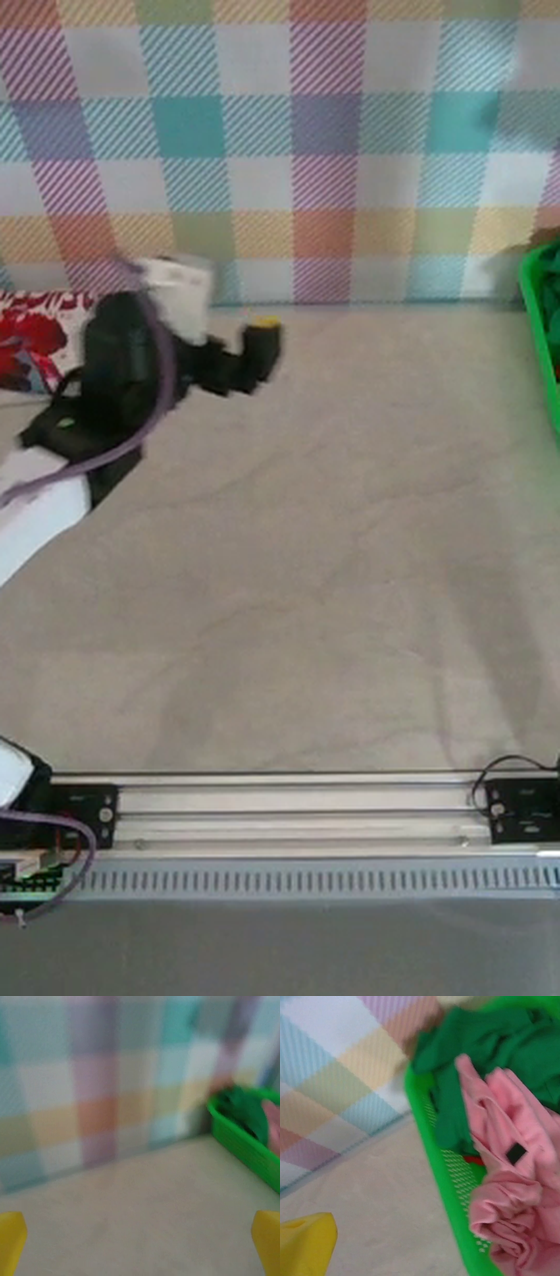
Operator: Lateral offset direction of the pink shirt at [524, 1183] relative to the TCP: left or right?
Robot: right
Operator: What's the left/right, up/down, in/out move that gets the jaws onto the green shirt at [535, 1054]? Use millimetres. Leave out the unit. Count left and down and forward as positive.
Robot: (-98, -43, 200)
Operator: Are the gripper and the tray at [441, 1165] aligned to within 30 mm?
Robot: No.
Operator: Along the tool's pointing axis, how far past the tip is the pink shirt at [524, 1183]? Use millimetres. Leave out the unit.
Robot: 128
